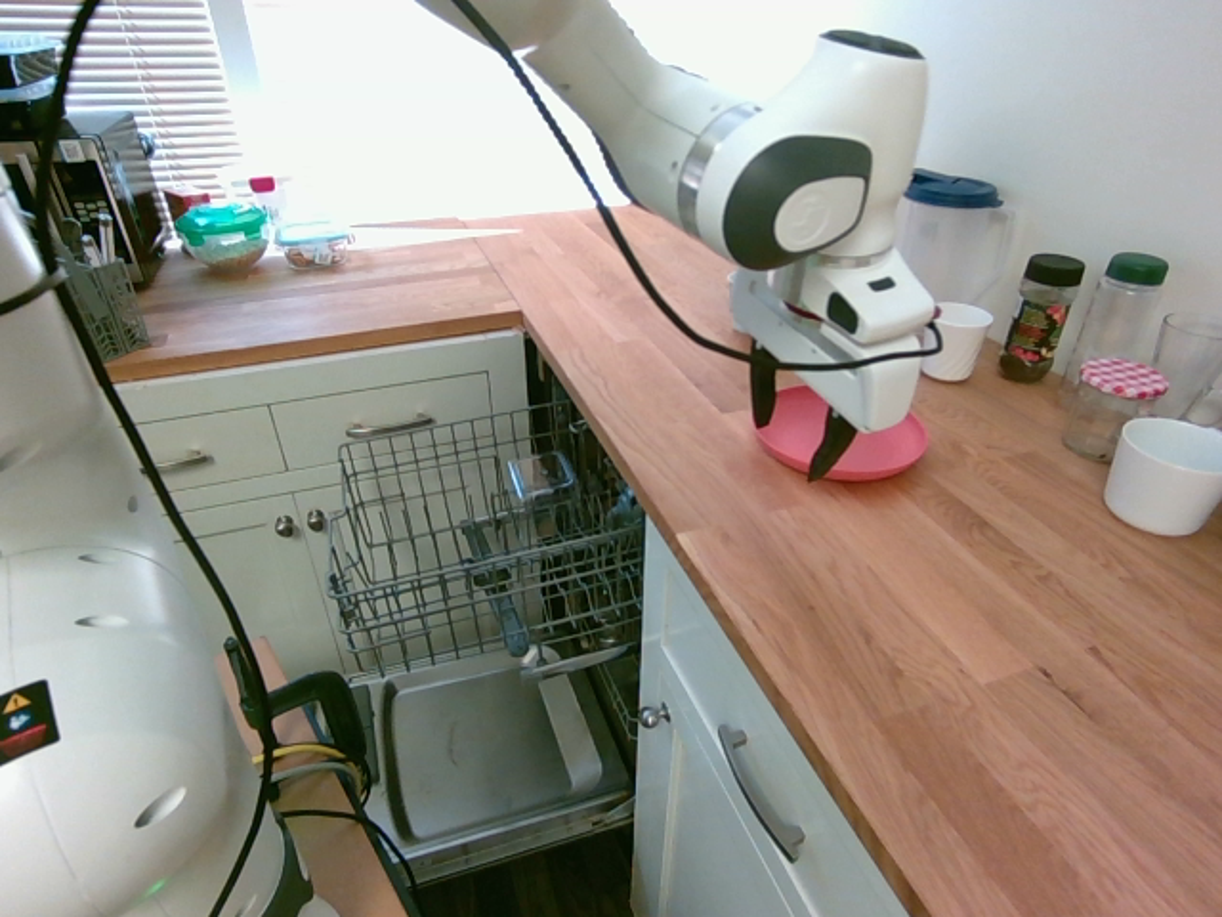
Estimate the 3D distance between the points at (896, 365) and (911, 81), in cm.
18.4
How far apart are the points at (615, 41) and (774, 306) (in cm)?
25.7
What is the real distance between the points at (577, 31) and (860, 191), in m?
0.197
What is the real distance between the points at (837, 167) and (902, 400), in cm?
19.2
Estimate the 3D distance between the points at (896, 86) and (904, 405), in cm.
22.1
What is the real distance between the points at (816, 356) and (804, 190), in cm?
17.9
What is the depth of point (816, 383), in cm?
60.4
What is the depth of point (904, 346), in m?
0.533
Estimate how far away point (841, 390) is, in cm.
57.7
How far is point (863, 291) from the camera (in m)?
0.523
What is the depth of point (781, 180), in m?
0.433
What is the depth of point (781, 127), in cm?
43.7
